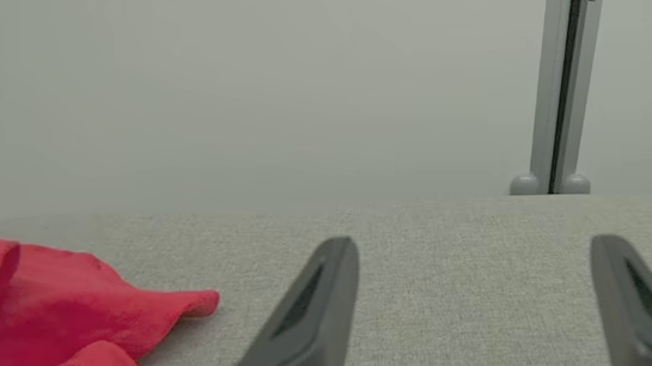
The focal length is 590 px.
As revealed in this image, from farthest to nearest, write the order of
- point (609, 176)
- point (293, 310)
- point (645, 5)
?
point (609, 176) > point (645, 5) > point (293, 310)

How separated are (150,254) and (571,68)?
0.53 metres

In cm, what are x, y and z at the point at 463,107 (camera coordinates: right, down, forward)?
(16.7, -9.5, 71.6)

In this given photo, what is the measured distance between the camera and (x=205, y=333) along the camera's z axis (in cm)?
30.7

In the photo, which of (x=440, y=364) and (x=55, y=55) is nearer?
(x=440, y=364)

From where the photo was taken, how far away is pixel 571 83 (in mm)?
693

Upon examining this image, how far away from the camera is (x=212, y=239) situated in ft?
1.33

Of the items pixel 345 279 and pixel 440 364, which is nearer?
pixel 345 279

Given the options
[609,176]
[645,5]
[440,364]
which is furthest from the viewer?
[609,176]

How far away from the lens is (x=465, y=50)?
68.5 centimetres

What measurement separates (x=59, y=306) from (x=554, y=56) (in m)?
0.59

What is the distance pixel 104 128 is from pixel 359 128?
0.29 meters

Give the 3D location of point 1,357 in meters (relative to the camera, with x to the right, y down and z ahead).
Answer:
(-0.116, 0.064, 0.247)

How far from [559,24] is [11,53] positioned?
1.995 ft

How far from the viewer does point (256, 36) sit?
70.7cm

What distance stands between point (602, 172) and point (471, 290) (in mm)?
513

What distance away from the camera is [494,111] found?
2.342 ft

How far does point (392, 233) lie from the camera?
0.39 metres

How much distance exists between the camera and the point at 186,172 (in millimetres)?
791

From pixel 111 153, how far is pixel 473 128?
432 mm

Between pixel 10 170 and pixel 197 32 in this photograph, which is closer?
pixel 197 32

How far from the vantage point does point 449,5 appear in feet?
2.18

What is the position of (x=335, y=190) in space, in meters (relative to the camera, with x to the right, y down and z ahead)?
(0.014, 0.009, 0.779)
